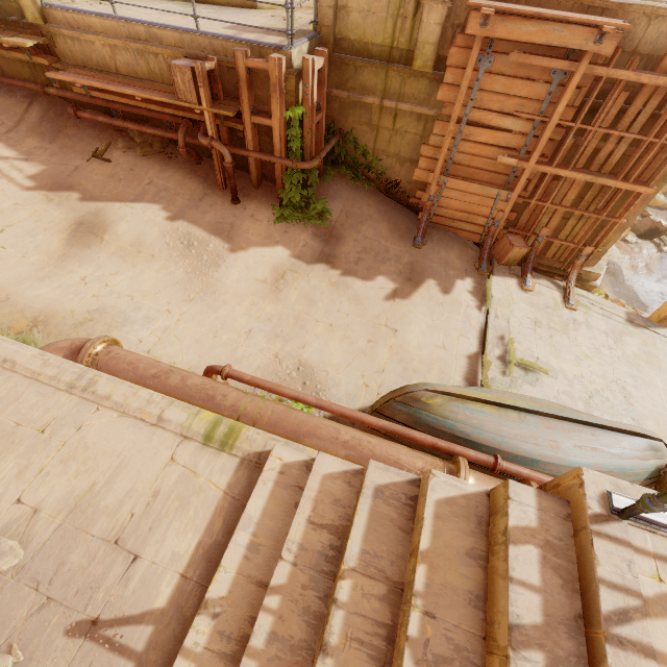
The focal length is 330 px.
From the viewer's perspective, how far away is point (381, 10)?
7.13 meters

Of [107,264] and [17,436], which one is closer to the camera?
[17,436]

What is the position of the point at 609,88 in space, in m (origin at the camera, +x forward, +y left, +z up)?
(6.88, -5.68, 5.06)

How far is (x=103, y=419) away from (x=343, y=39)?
359 inches

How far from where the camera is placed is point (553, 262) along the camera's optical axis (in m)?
9.53

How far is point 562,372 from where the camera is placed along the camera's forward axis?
751 cm

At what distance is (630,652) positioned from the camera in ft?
5.67

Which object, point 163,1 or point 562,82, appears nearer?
point 562,82

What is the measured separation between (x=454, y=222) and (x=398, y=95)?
349 cm

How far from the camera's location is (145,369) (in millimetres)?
4898

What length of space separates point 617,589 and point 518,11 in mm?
8430

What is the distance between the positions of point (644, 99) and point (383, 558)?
962 cm

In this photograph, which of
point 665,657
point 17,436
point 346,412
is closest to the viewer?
point 665,657

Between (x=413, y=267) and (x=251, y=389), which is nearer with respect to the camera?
(x=251, y=389)

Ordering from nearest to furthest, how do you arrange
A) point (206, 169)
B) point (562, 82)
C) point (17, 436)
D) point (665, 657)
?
1. point (665, 657)
2. point (17, 436)
3. point (562, 82)
4. point (206, 169)

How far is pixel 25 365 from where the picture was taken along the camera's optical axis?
4.00 meters

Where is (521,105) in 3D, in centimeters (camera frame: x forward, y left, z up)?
(733, -413, 500)

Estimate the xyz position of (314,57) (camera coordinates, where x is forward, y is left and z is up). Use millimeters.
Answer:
(6551, 379, 5415)

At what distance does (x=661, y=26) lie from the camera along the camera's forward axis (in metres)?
6.08

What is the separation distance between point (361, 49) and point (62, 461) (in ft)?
31.5

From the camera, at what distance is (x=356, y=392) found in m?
6.23

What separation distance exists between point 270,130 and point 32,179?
575 centimetres

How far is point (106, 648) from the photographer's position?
8.46 ft
